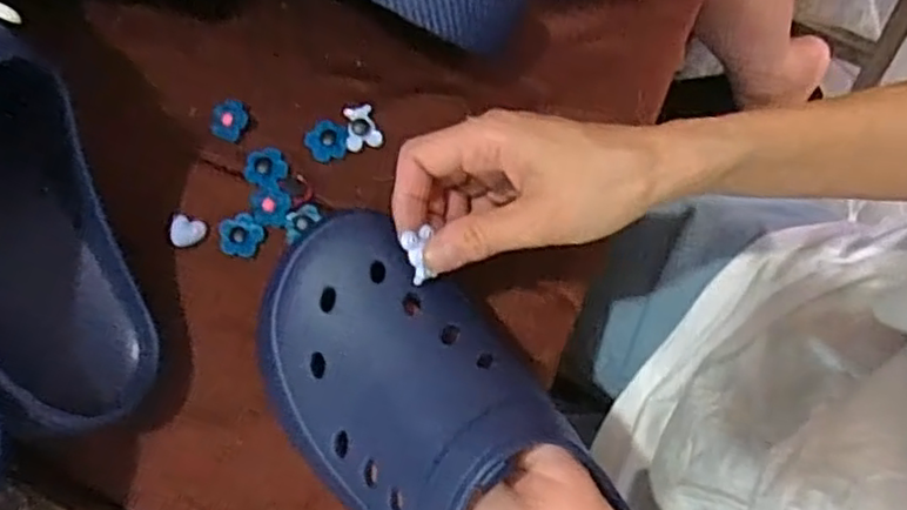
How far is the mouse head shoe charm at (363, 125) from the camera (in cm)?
46.4
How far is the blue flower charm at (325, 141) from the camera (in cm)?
46.3
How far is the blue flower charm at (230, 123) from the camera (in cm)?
47.1
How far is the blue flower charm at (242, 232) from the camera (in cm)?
45.0
